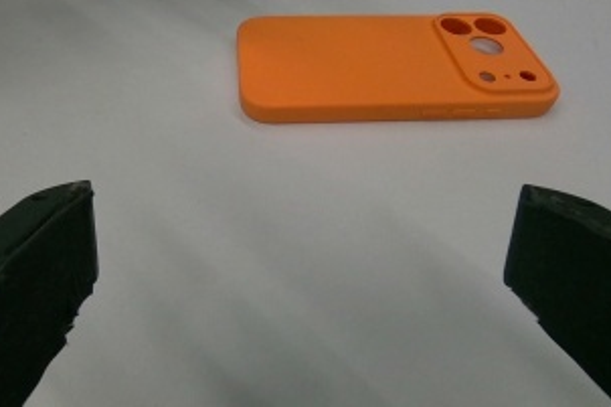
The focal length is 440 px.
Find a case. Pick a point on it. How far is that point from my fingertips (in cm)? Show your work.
Where the fingertips would meet: pixel (291, 189), depth ≈ 11.2 cm
Case: pixel (379, 67), depth ≈ 21.4 cm
Forward = object depth - fingertip depth = 21.4 - 11.2 = 10.2 cm
Right of the fingertips ≈ 5.1 cm
Down from the fingertips ≈ -5.3 cm
Total distance = sqrt(forward^2 + right^2 + down^2) = sqrt(10.2^2 + 5.1^2 + (-5.3)^2) = 12.6 cm
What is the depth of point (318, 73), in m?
0.21
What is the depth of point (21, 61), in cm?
23.5
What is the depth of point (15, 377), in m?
0.06
